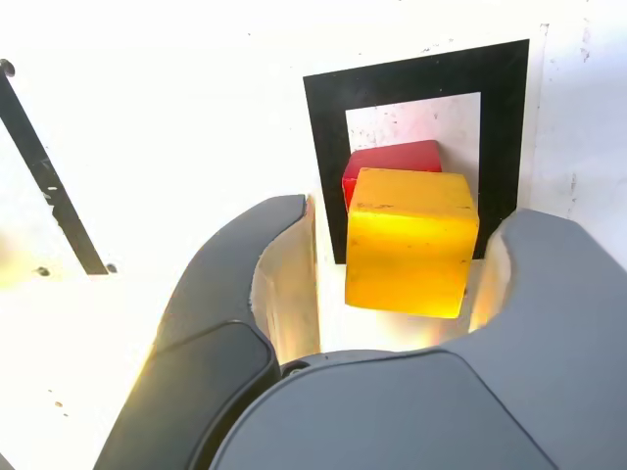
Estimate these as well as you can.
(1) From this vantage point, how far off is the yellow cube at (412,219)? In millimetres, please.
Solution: 118mm
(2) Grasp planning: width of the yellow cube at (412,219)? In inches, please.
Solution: 1.5in
